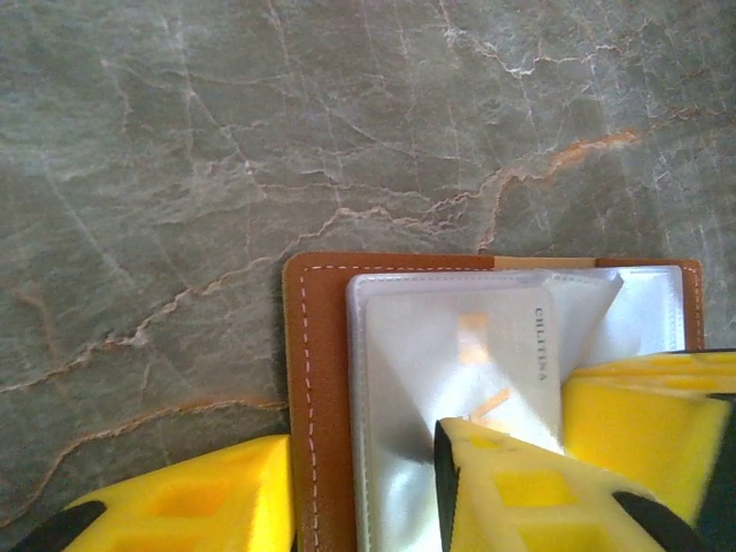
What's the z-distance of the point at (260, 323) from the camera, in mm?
92 mm
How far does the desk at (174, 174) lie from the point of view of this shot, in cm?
8.5 cm
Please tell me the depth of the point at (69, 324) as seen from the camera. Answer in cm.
7.6 cm
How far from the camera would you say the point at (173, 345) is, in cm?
8.4 cm
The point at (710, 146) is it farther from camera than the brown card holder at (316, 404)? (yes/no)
yes
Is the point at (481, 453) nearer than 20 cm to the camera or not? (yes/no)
yes
